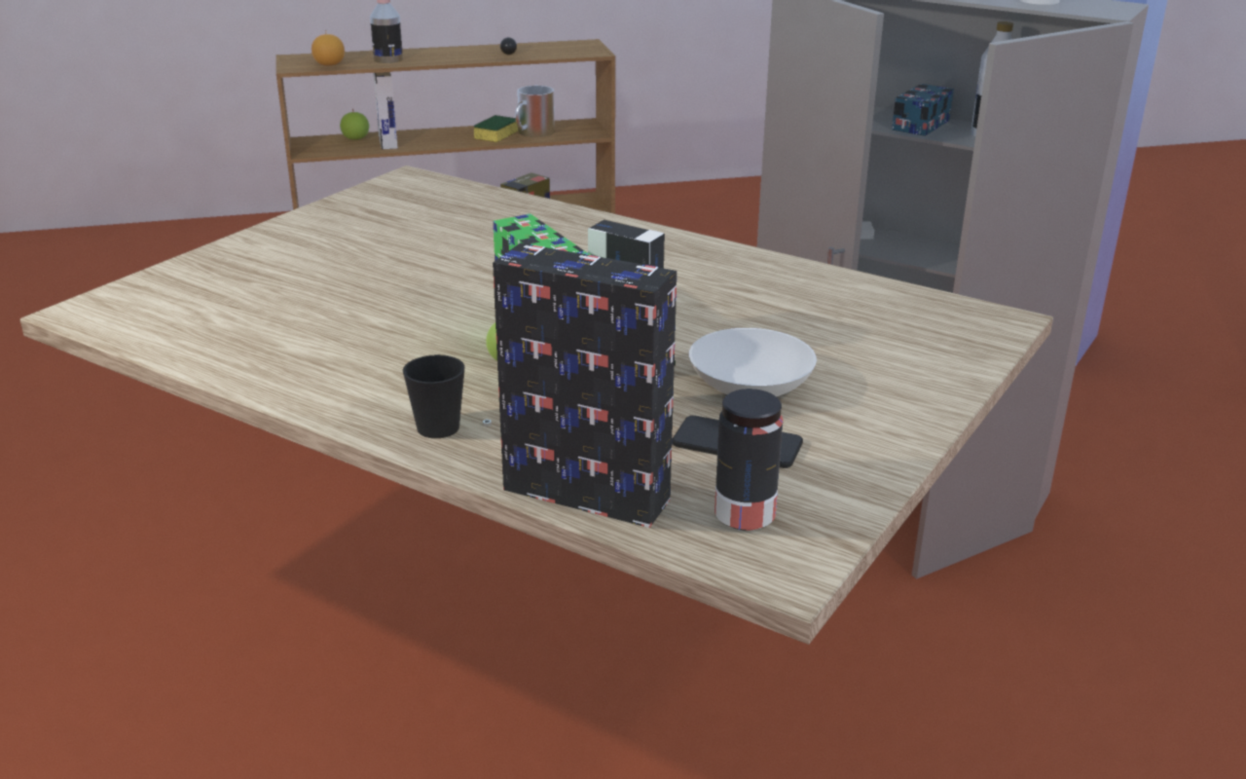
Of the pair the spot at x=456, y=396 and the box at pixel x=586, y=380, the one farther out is the spot at x=456, y=396.
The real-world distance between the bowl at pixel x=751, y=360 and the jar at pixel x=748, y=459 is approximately 0.4 m.
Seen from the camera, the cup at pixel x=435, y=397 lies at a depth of 1.5 m.
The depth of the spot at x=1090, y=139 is 2.2 m.
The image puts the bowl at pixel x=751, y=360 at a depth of 1.7 m.
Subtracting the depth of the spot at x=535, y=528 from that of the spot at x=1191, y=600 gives 1.0 m.
